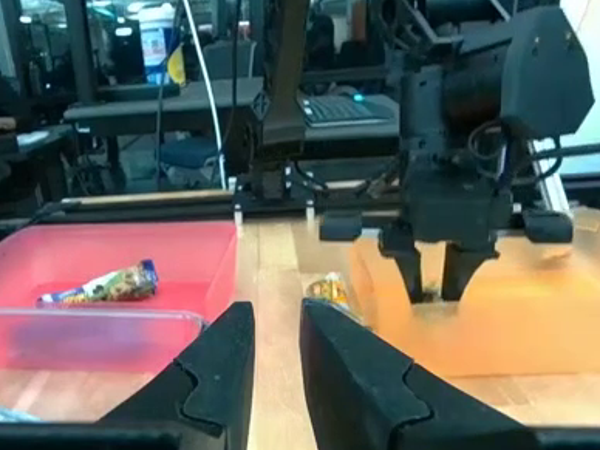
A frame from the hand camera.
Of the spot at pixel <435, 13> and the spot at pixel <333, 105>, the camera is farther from the spot at pixel <333, 105>.
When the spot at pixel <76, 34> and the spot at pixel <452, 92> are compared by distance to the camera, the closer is the spot at pixel <452, 92>.
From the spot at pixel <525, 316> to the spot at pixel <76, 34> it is 95.2 centimetres.
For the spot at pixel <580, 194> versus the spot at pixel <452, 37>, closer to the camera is the spot at pixel <452, 37>.
